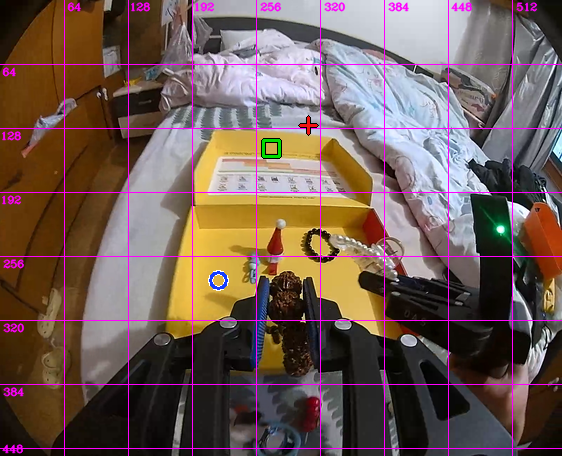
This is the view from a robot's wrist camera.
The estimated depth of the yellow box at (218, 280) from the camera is 0.309 metres.
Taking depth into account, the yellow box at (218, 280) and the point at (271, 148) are 0.372 metres apart.
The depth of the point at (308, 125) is 0.688 metres.
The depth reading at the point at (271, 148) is 0.537 metres.
